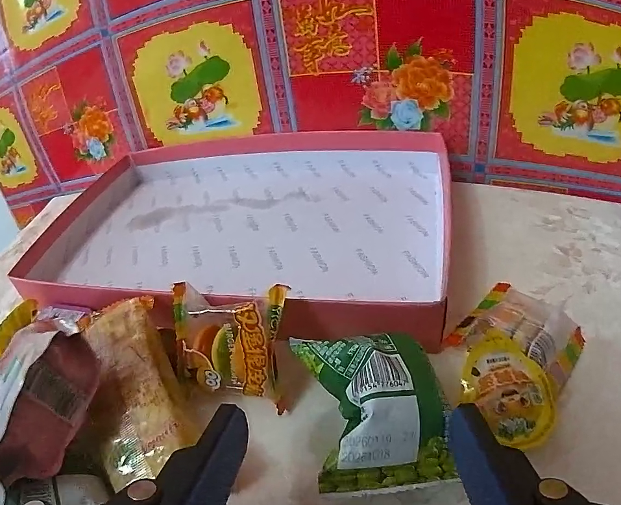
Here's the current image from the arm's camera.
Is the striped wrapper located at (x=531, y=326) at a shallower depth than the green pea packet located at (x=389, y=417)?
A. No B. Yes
A. No
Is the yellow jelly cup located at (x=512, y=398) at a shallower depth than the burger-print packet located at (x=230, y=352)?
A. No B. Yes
B. Yes
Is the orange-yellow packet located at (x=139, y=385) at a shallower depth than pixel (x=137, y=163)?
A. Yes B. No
A. Yes
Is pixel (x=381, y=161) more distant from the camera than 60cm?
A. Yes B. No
B. No
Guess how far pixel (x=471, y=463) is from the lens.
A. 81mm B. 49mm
A. 81mm
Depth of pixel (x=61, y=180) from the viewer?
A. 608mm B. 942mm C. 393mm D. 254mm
C. 393mm
